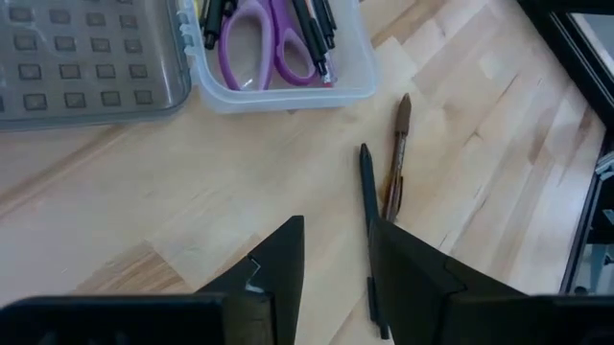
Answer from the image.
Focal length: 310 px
Prompt: Treating the image as a 2D array with row 0 at the bottom, is the black pen near 369,211 in a higher-numbered row than the brown pen near 397,152?
Response: no

Prompt: For a loop over y counting up from 0 in top-left-origin pixel coordinates, which is reached first, the brown pen near 397,152 or the black pen near 369,211?
Response: the brown pen

